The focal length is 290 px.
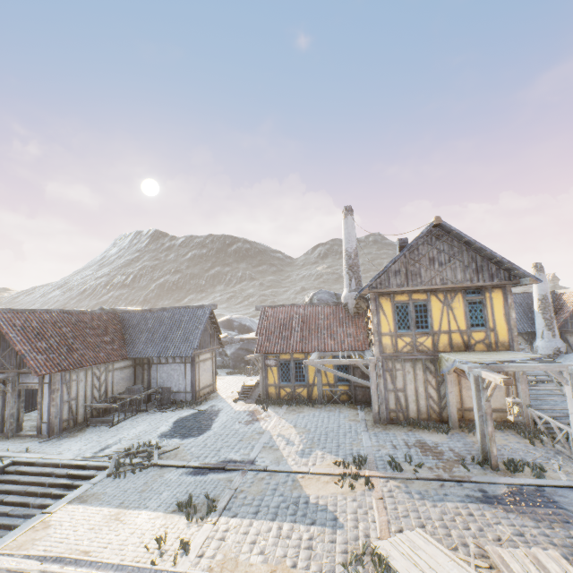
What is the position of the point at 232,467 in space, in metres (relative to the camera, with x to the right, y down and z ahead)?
(-1.80, 6.04, 9.55)

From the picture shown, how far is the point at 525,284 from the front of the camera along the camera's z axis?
11.8 meters

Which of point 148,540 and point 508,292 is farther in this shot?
point 508,292

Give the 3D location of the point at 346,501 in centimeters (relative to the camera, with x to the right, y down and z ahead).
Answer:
(158, 572, 762)

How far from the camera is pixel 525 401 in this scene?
11523 mm

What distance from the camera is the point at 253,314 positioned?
6769 centimetres

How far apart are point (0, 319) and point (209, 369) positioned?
437 inches

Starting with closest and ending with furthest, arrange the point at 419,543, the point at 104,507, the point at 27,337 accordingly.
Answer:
the point at 419,543
the point at 104,507
the point at 27,337

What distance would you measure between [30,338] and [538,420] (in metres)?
22.1

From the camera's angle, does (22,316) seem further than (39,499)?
Yes

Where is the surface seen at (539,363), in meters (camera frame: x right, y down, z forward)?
(8.54, 2.58, 9.67)

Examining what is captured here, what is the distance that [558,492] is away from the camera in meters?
7.57

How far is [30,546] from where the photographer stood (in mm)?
6613

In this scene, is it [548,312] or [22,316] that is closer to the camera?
[22,316]

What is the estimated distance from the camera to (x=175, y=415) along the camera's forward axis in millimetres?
15383

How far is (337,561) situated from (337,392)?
10.7 metres

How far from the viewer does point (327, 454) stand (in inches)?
405

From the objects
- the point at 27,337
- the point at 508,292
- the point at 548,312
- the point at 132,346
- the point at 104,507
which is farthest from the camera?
the point at 548,312

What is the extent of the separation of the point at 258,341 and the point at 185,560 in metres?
11.8

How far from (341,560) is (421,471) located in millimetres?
4351

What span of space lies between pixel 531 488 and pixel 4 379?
2048 centimetres

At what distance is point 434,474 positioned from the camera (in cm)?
856

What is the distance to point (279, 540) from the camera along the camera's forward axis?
21.0 ft
